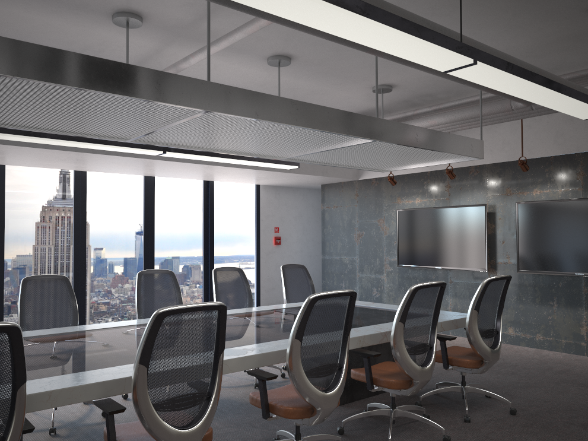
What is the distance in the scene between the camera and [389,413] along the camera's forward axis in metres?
3.97

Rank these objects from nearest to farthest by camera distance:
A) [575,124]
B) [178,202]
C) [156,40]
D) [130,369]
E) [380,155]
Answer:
[130,369] < [156,40] < [380,155] < [575,124] < [178,202]

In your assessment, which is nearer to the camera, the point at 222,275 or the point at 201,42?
the point at 201,42

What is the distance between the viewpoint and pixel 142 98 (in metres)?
3.10

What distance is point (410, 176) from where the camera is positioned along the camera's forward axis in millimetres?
8637

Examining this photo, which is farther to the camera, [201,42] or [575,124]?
[575,124]

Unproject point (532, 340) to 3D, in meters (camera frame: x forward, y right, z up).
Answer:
(7.02, 3.19, -1.61)

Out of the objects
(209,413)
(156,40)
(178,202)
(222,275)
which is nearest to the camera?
(209,413)

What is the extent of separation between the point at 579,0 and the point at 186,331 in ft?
13.0

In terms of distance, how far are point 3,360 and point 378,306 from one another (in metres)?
4.05

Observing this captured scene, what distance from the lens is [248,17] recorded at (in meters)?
4.47

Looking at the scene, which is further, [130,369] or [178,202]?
[178,202]

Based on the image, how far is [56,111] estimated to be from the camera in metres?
3.45

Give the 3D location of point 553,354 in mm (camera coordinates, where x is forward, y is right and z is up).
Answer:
(6612, 3275, -1690)

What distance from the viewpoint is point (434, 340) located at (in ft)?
12.9

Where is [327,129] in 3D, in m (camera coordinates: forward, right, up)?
(4.05, 0.26, 0.70)

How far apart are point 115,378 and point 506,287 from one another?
10.7 feet

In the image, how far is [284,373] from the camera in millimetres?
5583

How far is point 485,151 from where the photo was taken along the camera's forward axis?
25.0 ft

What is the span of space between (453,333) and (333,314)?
5283mm

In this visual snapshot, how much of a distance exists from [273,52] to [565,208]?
414 centimetres

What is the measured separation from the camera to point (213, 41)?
4.58 m

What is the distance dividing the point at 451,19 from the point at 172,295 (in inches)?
146
